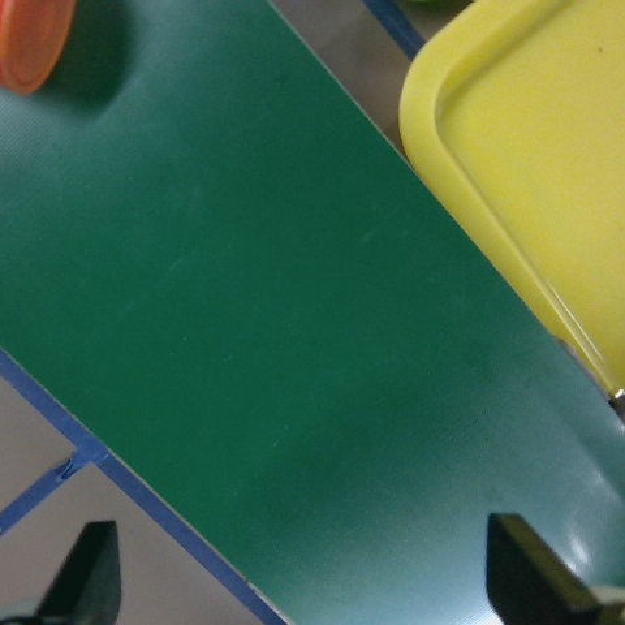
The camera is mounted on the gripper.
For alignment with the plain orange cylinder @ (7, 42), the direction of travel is left.
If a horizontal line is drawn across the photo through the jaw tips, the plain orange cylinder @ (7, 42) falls above it.
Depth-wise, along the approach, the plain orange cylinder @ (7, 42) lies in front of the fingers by 0.02 meters.
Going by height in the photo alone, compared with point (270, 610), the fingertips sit higher.
